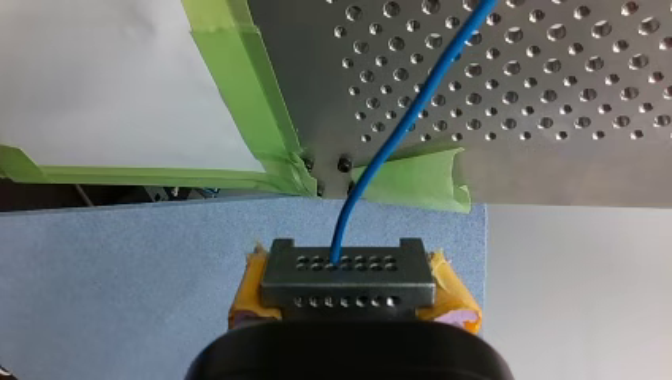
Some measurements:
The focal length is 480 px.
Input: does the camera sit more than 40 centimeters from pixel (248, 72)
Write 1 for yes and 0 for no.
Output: 0
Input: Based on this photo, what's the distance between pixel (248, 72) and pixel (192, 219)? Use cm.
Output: 17.8 centimeters
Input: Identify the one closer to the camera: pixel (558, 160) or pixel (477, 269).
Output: pixel (558, 160)
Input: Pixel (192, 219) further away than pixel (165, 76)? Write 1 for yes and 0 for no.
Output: 1
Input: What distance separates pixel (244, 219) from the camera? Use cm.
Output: 42.7 centimeters
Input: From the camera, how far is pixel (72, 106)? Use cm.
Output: 38.0 centimeters
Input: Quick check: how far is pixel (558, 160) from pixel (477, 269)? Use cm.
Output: 16.0 centimeters
